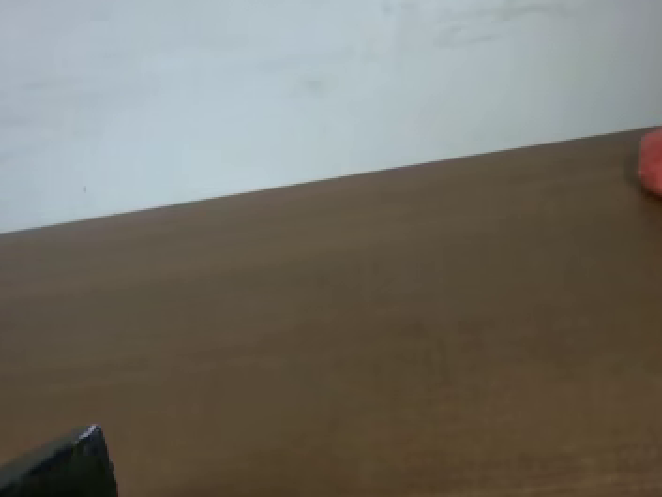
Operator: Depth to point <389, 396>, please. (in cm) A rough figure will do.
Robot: Roughly 35 cm.
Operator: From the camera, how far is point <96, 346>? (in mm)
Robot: Roughly 471 mm.
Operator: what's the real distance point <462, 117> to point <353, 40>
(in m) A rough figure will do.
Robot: Roughly 0.13 m.
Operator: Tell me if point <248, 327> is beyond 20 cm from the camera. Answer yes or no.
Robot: Yes.
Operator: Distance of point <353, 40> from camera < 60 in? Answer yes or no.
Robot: Yes.
